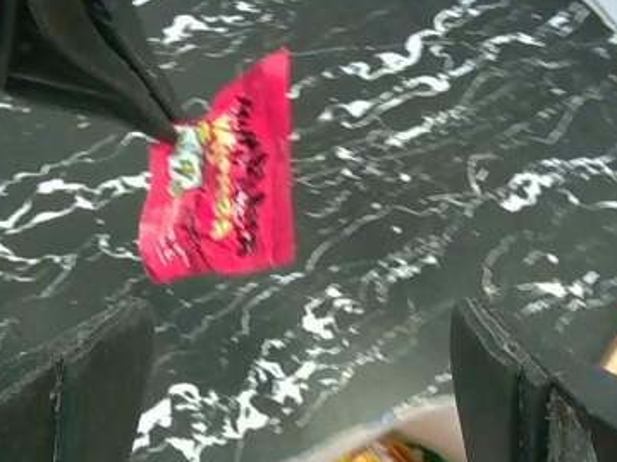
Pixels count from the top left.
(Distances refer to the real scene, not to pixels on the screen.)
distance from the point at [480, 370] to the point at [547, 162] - 480 millimeters.
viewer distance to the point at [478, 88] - 600 millimeters.
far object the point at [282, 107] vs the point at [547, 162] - The point at [547, 162].
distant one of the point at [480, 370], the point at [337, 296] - The point at [337, 296].
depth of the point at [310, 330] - 516 millimeters.
